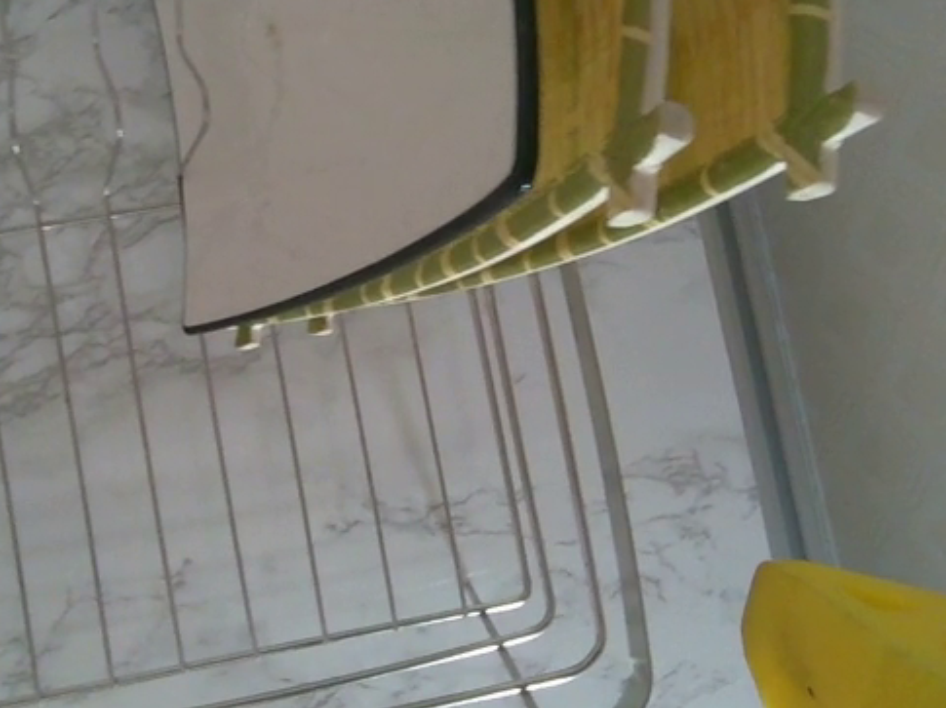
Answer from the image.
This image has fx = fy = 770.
The planar move that aligns the end effector with the white square plate at (344, 43) is 6 mm left and 49 mm up.
Along where the gripper points, the separation between its tips and the white square plate at (344, 43) is 142 mm.
